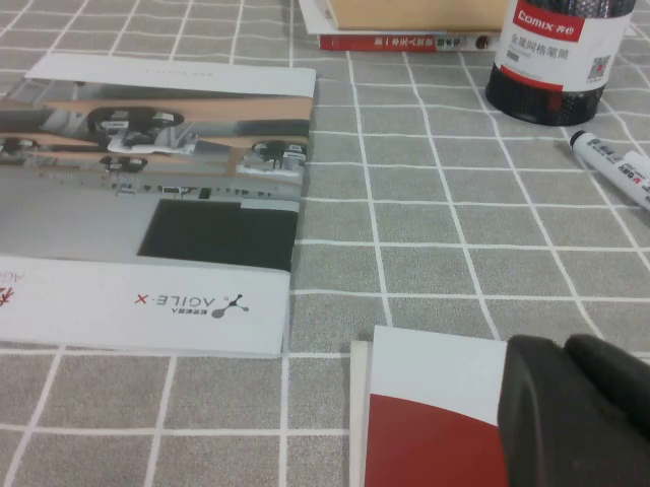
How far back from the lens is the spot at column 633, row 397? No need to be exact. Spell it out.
Eighty-eight millimetres.
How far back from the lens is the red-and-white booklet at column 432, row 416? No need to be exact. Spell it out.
Two hundred forty-five millimetres.
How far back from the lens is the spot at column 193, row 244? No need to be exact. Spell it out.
Three hundred twenty-three millimetres.
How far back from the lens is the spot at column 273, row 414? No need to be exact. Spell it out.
Two hundred forty-nine millimetres.
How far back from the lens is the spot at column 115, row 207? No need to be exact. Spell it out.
Three hundred forty-four millimetres.
